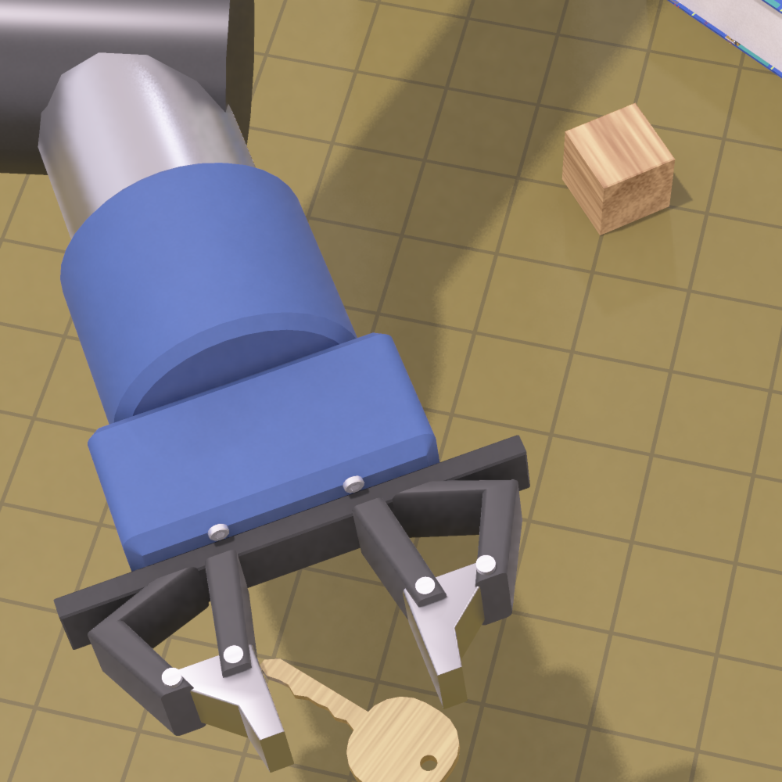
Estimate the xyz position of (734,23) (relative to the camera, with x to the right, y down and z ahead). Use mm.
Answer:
(122, -131, 941)

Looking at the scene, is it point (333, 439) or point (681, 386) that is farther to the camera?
point (681, 386)

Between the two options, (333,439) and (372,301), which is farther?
(372,301)

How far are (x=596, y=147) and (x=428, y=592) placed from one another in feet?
1.022

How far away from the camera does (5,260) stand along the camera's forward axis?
90.2cm

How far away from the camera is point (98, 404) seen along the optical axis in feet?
2.852

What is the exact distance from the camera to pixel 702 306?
887 millimetres

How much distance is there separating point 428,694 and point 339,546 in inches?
7.14

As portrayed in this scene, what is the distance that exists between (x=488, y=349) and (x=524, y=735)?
0.461ft

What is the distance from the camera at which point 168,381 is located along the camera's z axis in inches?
25.22

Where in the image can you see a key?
(381, 730)

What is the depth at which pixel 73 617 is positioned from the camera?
624 millimetres

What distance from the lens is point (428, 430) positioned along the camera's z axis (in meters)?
0.633

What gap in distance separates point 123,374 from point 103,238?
0.125 feet

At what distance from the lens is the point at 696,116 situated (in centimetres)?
93.0

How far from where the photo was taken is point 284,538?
0.629m

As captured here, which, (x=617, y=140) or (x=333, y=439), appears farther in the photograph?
(x=617, y=140)

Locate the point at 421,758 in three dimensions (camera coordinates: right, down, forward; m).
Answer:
(0.007, 0.083, 0.601)
